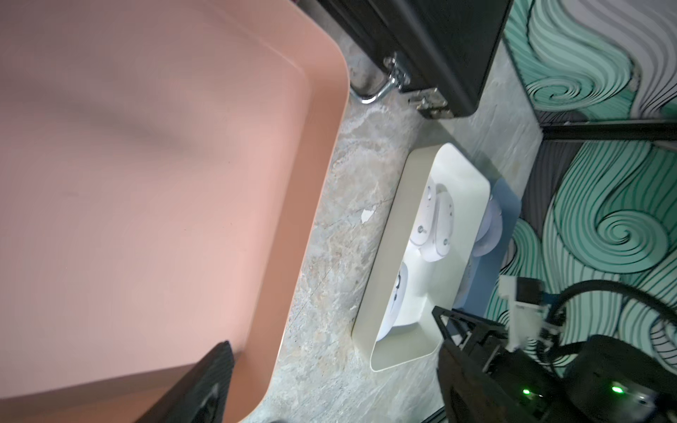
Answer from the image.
Please report the distance between the lens and the point at (615, 216). Give it in cm. Format: JSON
=> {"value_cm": 53.9}
please estimate depth for the point at (487, 216)
Give it in cm. Format: JSON
=> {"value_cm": 40.4}
Does the camera see the point at (215, 147) from a shorter distance than the point at (267, 232)? Format: JSON
=> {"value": true}
